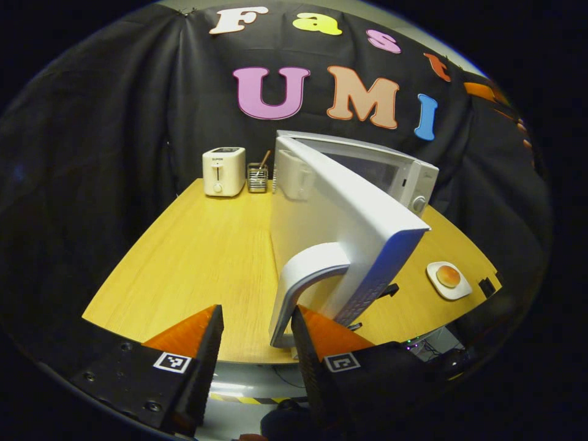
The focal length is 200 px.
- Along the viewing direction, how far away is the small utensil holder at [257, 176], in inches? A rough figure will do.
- 27 in
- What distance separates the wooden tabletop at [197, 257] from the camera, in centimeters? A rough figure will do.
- 35 cm
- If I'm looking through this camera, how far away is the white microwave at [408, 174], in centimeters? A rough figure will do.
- 43 cm
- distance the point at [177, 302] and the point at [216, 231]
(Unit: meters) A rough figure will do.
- 0.23 m
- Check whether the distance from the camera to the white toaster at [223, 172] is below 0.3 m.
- No
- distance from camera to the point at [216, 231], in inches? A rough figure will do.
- 17 in
